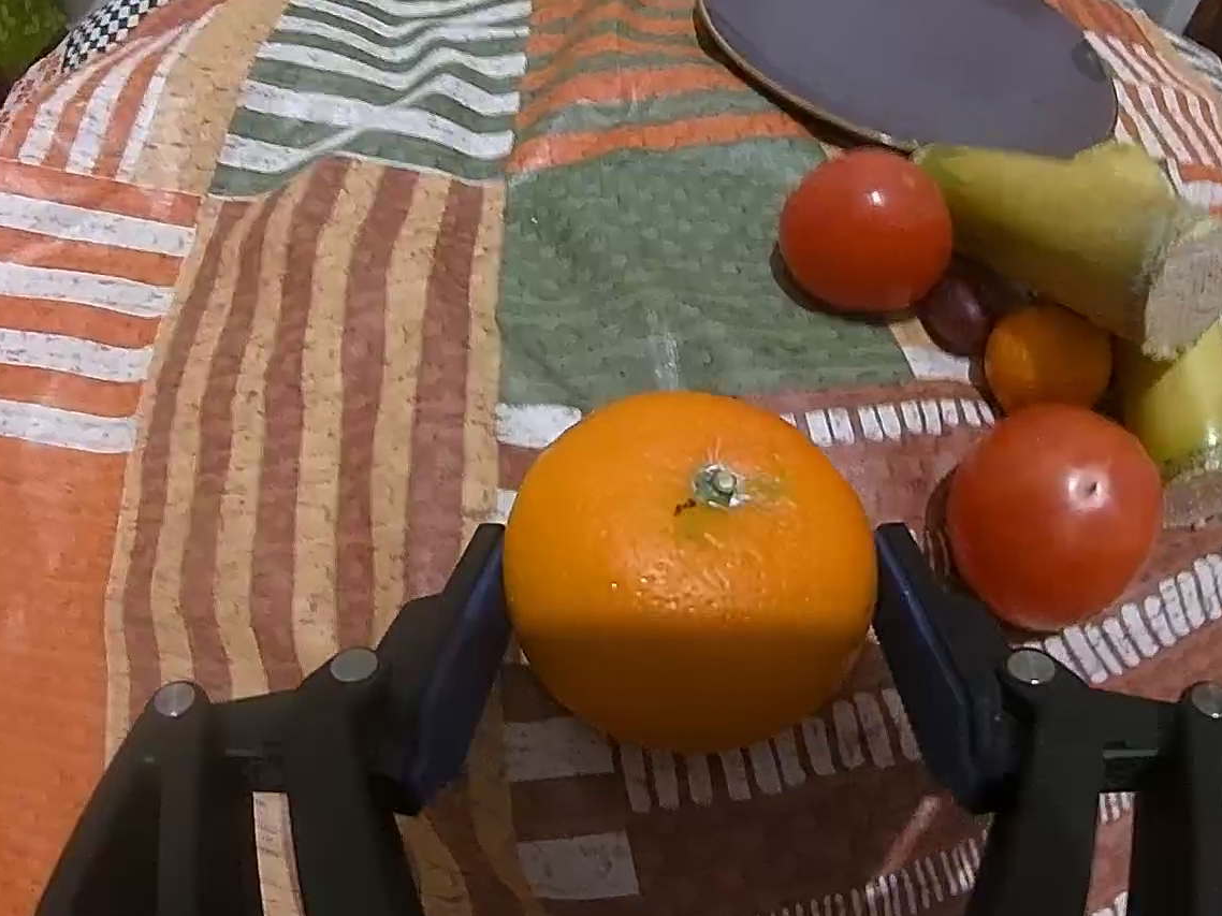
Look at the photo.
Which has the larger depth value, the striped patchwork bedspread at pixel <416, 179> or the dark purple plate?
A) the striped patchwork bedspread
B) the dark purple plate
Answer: B
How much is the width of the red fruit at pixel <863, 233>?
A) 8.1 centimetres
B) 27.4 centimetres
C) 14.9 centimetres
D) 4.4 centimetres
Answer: D
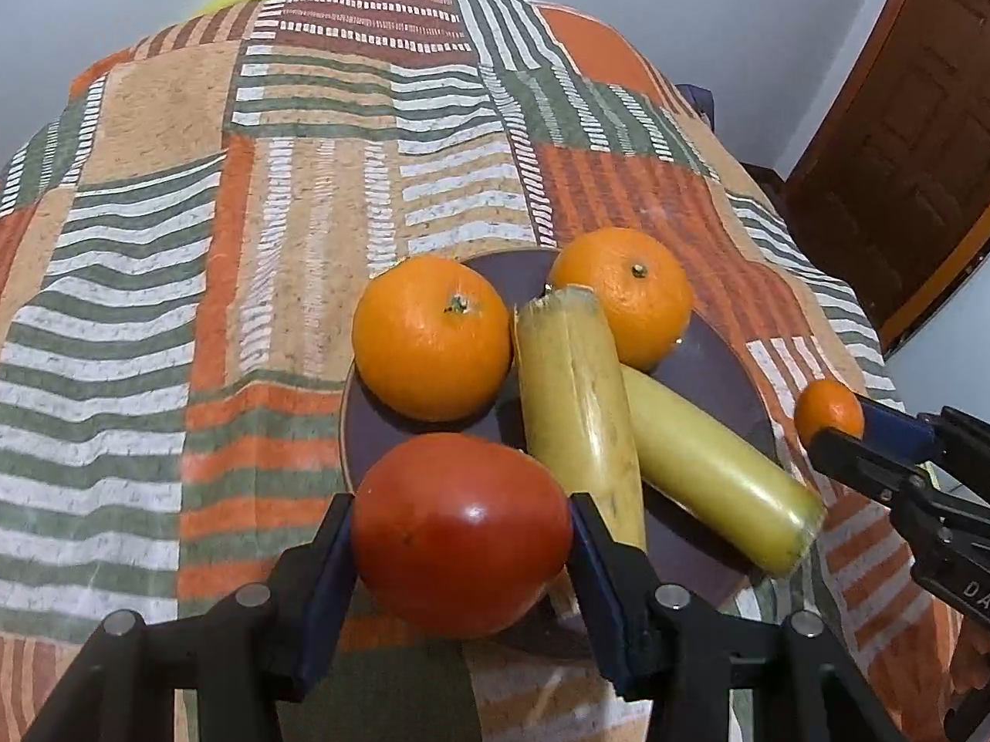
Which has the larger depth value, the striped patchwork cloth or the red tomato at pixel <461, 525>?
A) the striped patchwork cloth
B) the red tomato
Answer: A
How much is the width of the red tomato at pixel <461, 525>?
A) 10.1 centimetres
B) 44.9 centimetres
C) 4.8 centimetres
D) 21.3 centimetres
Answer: C
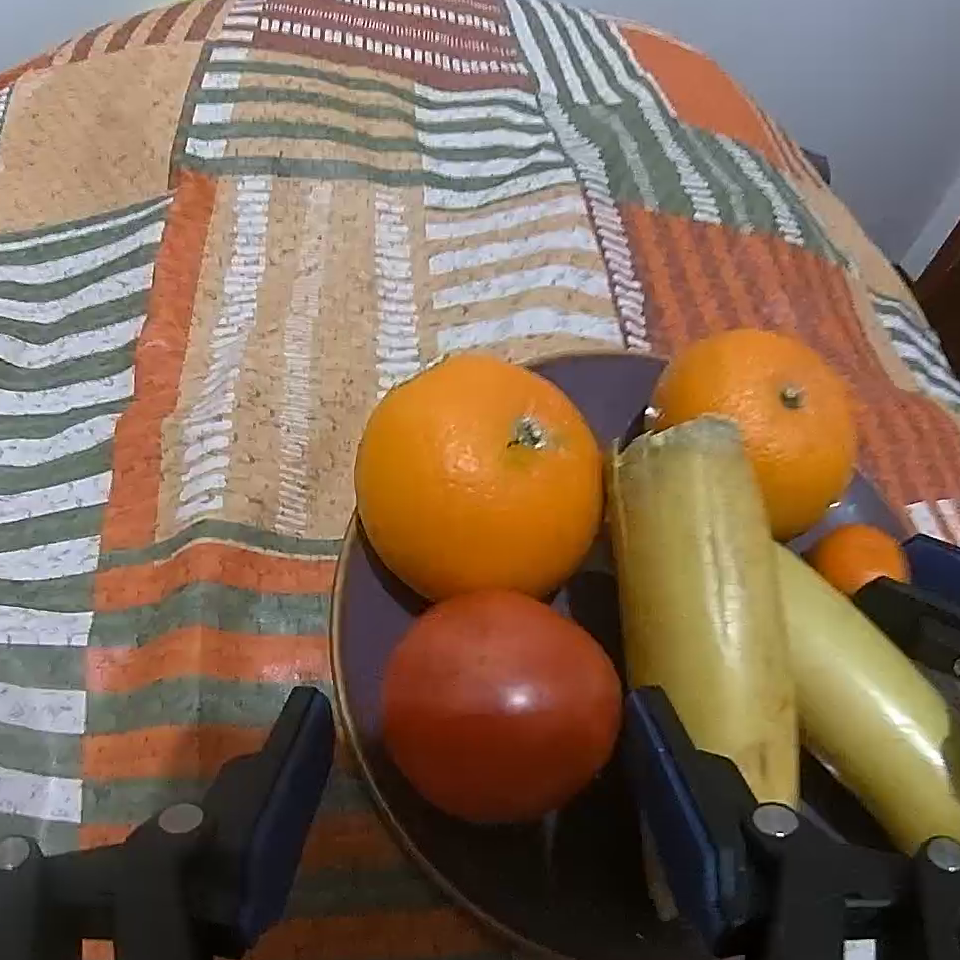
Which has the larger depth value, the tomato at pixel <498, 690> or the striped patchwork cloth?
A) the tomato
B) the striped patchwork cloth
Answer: B
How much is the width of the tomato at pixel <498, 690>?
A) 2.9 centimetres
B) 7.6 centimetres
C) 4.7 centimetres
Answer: C
